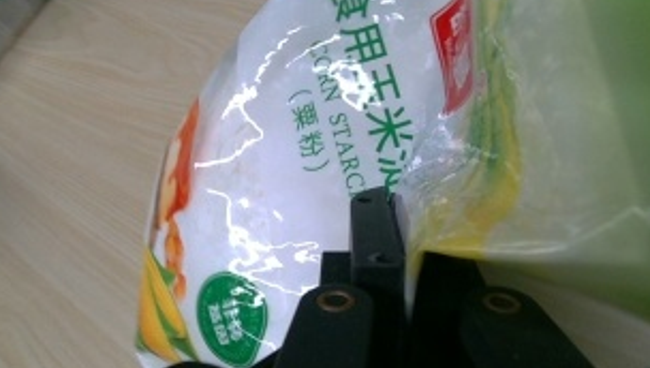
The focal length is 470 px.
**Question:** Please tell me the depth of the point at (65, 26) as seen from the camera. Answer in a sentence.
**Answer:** The distance from the camera to the point at (65, 26) is 14.0 in.

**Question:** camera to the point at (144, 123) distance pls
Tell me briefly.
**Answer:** The depth at the point at (144, 123) is 10.4 in.

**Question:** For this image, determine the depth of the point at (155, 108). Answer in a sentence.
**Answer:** The range from the camera to the point at (155, 108) is 10.5 in.

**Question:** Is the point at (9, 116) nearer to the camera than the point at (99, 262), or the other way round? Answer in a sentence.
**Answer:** Of the point at (9, 116) and the point at (99, 262), the one nearer the lens is the point at (99, 262).

